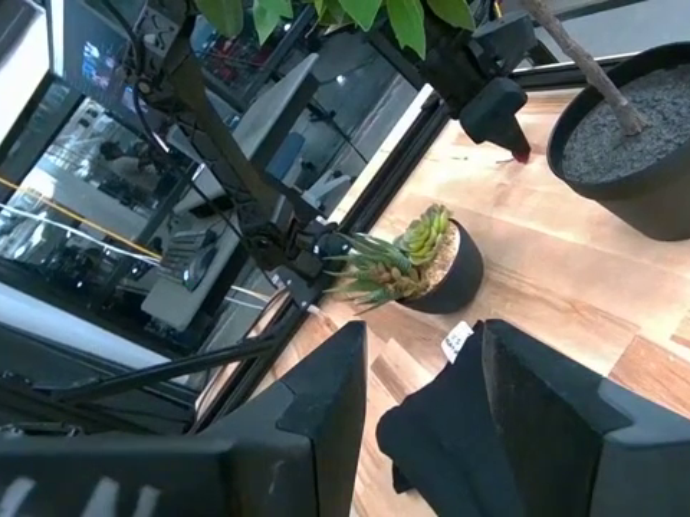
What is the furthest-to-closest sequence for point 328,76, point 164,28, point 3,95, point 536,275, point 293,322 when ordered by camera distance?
point 328,76, point 3,95, point 293,322, point 164,28, point 536,275

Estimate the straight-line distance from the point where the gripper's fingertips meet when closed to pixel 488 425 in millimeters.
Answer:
283

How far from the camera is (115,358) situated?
337.6cm

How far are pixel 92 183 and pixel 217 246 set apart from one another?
266.0cm

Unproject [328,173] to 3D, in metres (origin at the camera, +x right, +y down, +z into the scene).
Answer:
(-0.117, -0.661, 3.638)

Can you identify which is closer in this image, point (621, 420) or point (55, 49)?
point (621, 420)

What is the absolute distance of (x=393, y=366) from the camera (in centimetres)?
50.9

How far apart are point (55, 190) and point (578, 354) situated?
3.701m

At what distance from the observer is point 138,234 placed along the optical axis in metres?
3.549

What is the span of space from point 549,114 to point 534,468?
545 mm

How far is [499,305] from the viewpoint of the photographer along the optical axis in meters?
0.433

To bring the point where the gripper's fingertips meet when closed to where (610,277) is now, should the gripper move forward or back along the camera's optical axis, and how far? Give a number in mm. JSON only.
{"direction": "forward", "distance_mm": 246}

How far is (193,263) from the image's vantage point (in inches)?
47.87

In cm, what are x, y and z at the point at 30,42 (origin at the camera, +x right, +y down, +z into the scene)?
(-193.5, -134.0, 305.4)

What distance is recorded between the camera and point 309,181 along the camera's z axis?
3.614 m

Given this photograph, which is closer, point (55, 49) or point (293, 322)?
point (293, 322)

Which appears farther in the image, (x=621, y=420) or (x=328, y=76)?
(x=328, y=76)

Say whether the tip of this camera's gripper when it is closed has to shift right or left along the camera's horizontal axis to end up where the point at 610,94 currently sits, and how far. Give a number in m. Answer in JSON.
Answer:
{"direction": "right", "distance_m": 0.153}

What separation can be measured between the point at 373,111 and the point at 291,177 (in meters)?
0.838

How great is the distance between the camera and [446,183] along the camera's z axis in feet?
2.083

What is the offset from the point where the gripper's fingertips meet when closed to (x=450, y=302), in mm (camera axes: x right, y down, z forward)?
(85, 25, 347)

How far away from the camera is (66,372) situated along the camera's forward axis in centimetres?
298.2

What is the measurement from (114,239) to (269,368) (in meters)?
3.151

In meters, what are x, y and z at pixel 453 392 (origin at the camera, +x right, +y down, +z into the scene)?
(0.094, 0.116, 0.396)

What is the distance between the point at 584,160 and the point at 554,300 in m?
0.123

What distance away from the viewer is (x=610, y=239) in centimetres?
37.4

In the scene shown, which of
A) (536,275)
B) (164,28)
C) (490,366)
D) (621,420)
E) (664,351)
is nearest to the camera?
(621,420)
